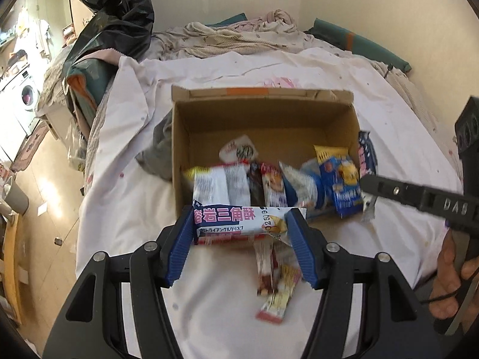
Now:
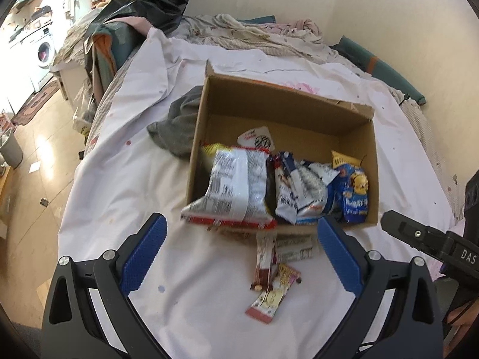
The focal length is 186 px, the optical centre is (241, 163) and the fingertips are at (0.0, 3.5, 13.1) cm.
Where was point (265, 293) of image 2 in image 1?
[272, 296]
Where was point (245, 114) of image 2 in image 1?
[224, 126]
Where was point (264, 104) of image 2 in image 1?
[237, 115]
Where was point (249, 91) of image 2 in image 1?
[218, 107]
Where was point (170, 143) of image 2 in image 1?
[158, 169]
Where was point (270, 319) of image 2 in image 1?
[281, 320]
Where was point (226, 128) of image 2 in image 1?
[208, 144]
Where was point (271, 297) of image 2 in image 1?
[278, 299]
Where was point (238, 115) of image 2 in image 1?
[217, 129]
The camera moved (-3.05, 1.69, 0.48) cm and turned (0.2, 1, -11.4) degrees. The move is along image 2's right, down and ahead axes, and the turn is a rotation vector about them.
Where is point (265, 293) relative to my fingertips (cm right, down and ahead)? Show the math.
In image 1: (272, 296)
Lens distortion: too large to triangulate
Estimated depth ~ 20.6 cm
Right of the camera ~ 3.4 cm
Down from the camera ~ 17.7 cm
From the fingertips = (right, down, depth) - fingertips = (3.4, 17.7, 20.6) - (0.0, 3.5, 13.1) = (3.4, 14.2, 7.5) cm
If I closed now, would that point be between the fingertips? no
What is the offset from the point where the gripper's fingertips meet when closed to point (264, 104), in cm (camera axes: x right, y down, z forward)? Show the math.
In image 1: (237, 115)
Lens distortion: small
Without the rotation = (237, 115) rotated by (-0.2, -1, 11.4) degrees = (243, 116)
Disparity in x = 243 - 264 = -21 px
Pixels from centre = 243 - 241 = 2 px
Depth = (focal length * move right - pixels from centre * move ahead) / disparity = (186 * (-3.05) - 2 * 0.48) / (-21) = (-567.3 - 0.96) / (-21) = -568.26 / (-21) = 27.1 cm
Right of the camera ~ 3.6 cm
Down from the camera ~ -8.9 cm
From the fingertips = (right, down, depth) - fingertips = (3.6, -8.9, 27.1) - (0.0, 3.5, 13.1) = (3.6, -12.4, 14.0) cm
If I closed now, would that point be between the fingertips? no
